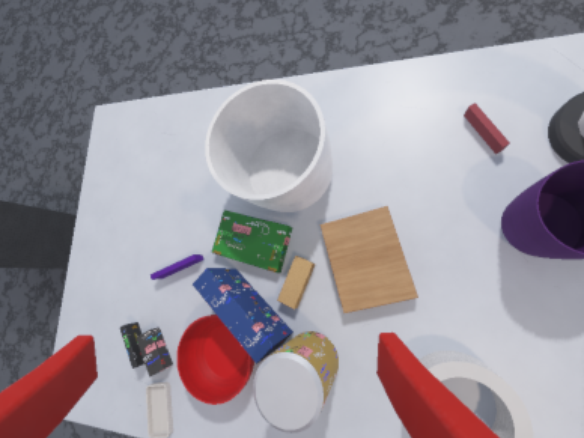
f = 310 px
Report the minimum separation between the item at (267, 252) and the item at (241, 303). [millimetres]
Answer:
12
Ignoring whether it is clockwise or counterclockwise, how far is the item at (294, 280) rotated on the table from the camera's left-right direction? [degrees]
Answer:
66
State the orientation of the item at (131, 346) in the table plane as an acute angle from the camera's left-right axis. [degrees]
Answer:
60
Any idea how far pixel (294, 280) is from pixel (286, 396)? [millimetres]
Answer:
142
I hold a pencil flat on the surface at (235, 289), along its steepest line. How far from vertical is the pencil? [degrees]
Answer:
1
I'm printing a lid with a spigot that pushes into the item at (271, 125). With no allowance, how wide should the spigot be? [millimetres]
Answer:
132
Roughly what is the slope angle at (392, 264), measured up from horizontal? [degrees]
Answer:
0
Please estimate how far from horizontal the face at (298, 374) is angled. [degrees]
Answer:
1
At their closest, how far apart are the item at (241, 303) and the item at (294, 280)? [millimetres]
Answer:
17
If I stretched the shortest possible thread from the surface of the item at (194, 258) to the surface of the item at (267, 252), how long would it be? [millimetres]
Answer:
23
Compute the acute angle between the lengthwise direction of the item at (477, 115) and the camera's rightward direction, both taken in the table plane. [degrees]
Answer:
62
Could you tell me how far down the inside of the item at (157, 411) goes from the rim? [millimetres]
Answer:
8
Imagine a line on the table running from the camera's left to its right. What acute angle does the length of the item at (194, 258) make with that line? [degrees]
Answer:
22
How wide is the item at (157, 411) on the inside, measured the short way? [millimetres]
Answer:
30
